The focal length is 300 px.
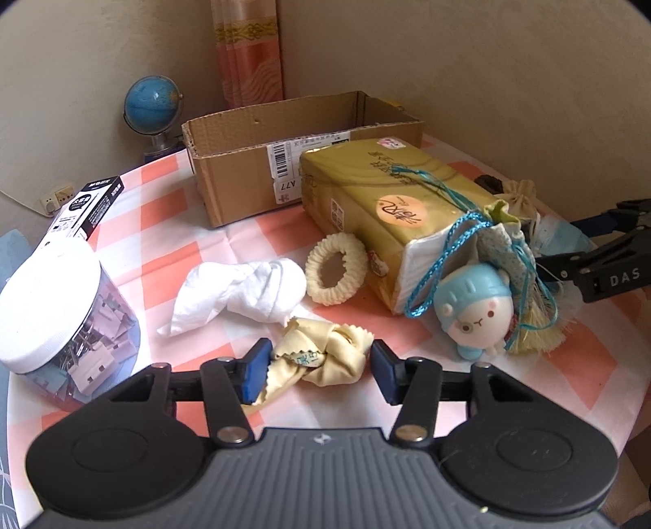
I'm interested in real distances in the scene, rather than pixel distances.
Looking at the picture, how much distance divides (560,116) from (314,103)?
300 millimetres

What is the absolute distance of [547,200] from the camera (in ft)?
0.93

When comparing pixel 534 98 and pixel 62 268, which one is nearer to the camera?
pixel 62 268

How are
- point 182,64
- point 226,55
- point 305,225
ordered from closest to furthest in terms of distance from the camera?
point 305,225
point 226,55
point 182,64

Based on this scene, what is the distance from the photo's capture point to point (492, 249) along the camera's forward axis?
14.4 centimetres

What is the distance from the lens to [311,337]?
143 mm

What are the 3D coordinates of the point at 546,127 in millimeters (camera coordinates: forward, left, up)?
(247, -259, 169)

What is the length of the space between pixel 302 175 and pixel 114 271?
0.622ft

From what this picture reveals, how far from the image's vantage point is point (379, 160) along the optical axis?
207 millimetres

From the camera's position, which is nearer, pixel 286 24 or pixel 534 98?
pixel 534 98

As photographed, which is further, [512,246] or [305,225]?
[305,225]

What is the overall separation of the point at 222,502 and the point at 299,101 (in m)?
0.38

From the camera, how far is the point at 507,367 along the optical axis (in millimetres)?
154

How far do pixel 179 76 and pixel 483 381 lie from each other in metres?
1.28

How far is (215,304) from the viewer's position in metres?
0.17

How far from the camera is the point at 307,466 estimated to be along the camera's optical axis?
0.160 feet

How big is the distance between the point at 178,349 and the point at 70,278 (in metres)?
0.08

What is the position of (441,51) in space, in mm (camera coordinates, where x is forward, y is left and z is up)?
(321, -170, 316)

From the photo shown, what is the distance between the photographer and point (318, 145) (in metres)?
0.24

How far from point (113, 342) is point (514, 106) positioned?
17.84 inches

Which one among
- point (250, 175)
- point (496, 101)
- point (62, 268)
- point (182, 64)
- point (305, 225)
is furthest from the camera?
point (182, 64)

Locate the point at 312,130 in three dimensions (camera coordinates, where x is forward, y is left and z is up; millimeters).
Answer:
(360, 12, 185)

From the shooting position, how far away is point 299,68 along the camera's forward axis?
669 millimetres
